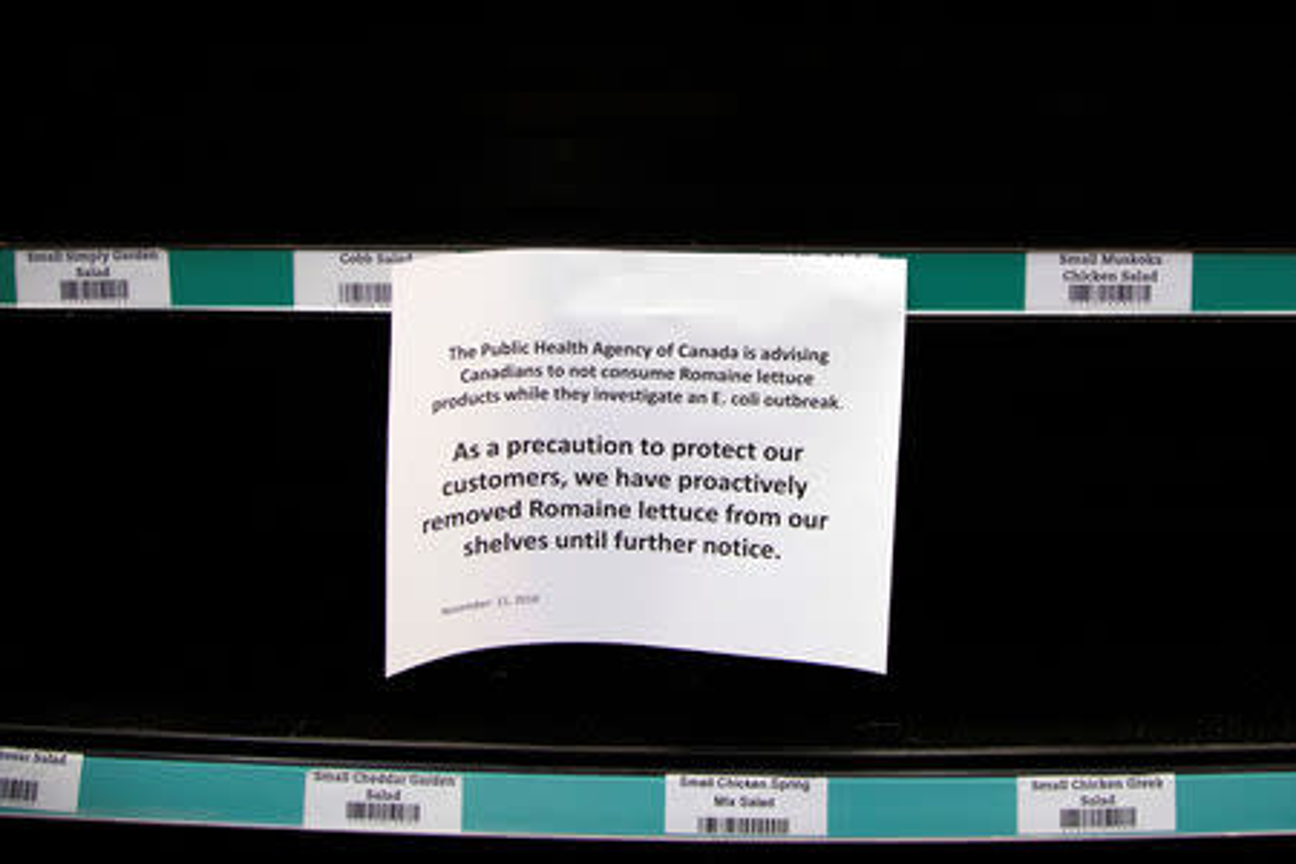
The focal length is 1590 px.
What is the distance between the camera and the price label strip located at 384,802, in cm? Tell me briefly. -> 88.1 cm, roughly.
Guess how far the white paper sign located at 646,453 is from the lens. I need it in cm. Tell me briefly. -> I'd estimate 87.1 cm.
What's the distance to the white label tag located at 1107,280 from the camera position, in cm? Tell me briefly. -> Looks like 84.5 cm.
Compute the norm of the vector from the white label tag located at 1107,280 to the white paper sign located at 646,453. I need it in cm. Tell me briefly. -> roughly 26.3 cm
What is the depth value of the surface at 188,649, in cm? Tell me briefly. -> 92.9 cm or so.
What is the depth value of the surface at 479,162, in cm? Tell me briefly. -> Its depth is about 86.9 cm.
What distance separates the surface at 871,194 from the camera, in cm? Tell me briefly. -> Its depth is about 86.0 cm.
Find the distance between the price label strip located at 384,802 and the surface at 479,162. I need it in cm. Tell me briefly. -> Straight line: 35.7 cm.
